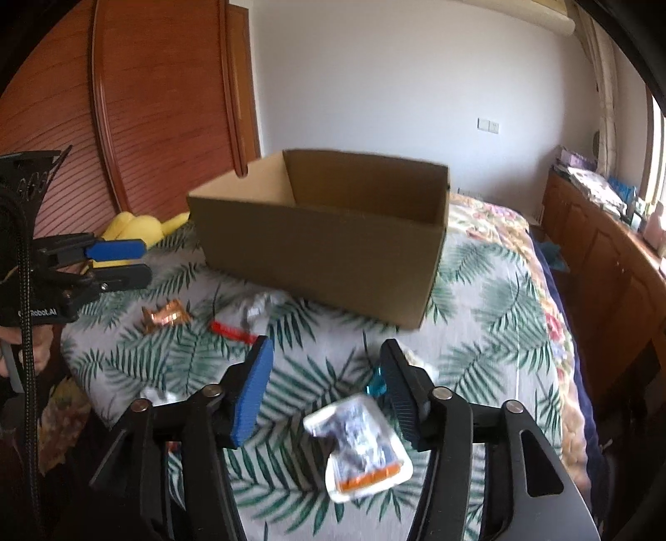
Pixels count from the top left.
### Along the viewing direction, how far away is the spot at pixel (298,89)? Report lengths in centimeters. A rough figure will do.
The spot at pixel (298,89) sits about 170 centimeters away.

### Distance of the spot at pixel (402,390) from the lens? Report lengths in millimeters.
It's about 82 millimeters away.

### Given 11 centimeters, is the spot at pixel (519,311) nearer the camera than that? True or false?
False.

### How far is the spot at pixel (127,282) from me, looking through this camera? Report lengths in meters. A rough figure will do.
0.14 meters from the camera.

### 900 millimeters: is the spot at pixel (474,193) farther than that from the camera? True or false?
True.

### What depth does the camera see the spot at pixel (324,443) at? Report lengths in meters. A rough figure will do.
Maybe 0.17 meters.

